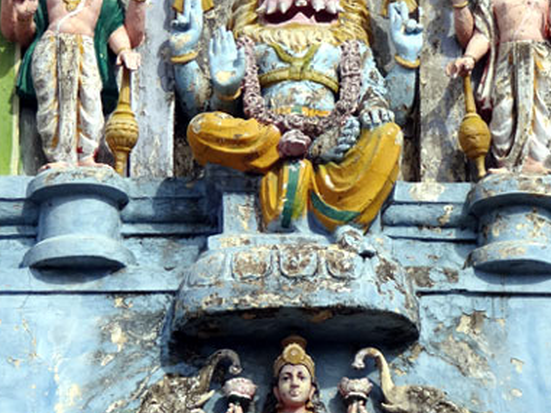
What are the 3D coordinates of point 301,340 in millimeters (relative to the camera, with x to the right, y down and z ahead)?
(125, 645, 13569)

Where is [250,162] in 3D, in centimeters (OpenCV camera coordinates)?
(-12, -22, 1373)

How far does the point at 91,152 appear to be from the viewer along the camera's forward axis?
47.2 ft

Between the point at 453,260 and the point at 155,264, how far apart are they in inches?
58.4

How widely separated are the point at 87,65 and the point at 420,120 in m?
1.78

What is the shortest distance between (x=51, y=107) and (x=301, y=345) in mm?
1946

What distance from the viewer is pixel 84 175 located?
13850 millimetres

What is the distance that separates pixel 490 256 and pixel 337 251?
862mm

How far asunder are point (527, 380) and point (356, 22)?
2.23m

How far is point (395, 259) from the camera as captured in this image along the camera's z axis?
1372 cm

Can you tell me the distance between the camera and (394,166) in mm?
13713

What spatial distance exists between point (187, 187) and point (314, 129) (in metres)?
0.73

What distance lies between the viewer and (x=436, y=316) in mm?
13829

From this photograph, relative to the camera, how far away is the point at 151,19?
14969 mm

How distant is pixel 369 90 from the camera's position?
46.5 feet

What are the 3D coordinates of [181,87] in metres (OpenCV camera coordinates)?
(-0.48, -0.61, 14.38)

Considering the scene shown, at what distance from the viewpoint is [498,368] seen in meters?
13.7

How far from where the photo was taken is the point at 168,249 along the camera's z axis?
14.1 meters
